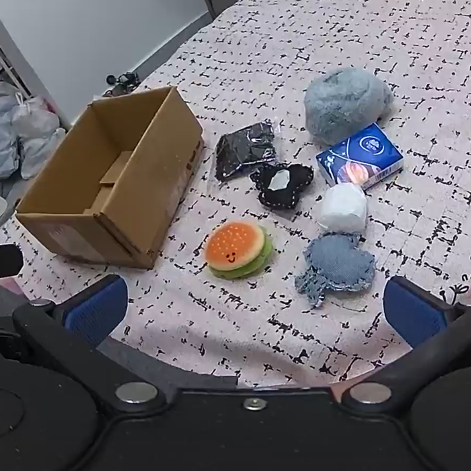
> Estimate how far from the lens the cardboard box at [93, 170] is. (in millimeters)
513 mm
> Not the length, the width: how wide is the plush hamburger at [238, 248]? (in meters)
0.060 m
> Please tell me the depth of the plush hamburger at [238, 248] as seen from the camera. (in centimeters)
34.4 cm
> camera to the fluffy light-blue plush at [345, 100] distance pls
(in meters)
0.377 m
